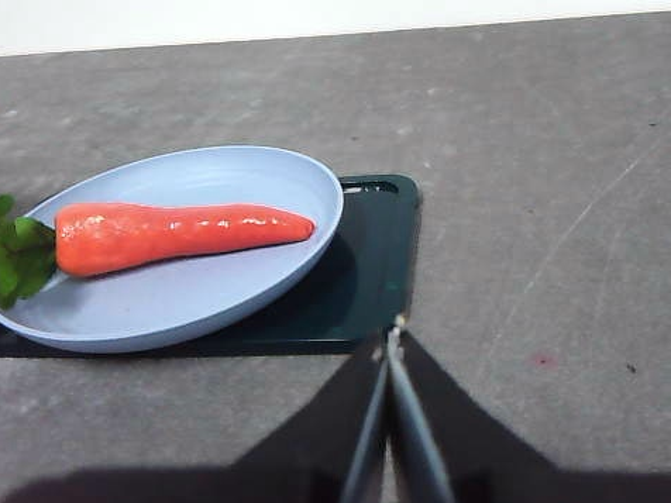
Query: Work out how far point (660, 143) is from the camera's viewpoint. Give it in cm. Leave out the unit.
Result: 41.6
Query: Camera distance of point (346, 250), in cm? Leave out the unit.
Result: 36.4
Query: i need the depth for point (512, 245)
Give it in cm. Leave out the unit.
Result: 35.0
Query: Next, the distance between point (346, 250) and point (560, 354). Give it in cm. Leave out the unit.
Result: 13.5
